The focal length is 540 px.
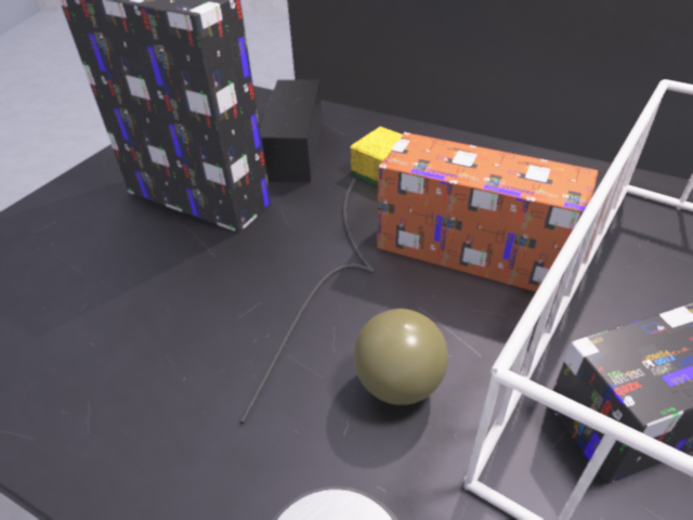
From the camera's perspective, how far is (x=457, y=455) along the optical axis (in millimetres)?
361

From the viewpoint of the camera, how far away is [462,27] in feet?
2.719

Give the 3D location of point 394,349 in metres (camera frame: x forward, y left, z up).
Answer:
(0.351, -0.031, -0.058)

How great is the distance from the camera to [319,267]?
504mm

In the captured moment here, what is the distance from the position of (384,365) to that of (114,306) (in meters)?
0.261

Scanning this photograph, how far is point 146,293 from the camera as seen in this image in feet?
1.589

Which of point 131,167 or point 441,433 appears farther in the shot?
point 131,167

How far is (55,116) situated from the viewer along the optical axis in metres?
2.466

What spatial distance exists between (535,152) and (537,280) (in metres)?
0.241

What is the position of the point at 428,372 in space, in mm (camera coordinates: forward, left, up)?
(353, -54, -74)

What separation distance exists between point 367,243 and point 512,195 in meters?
0.156

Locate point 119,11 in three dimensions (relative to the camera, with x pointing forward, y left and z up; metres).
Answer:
(0.440, 0.185, 0.203)

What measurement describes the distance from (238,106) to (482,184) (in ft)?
0.739

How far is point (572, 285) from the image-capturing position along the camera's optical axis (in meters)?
0.445

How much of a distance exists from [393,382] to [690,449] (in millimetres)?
200

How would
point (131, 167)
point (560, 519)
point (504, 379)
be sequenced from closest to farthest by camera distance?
1. point (504, 379)
2. point (560, 519)
3. point (131, 167)

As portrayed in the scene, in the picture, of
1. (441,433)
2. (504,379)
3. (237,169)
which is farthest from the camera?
(237,169)

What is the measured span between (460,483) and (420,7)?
28.83 inches

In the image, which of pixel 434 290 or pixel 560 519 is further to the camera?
pixel 434 290

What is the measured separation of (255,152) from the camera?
20.67 inches

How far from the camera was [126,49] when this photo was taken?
0.463 metres

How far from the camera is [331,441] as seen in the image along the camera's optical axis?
0.371 meters

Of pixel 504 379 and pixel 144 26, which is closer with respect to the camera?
pixel 504 379
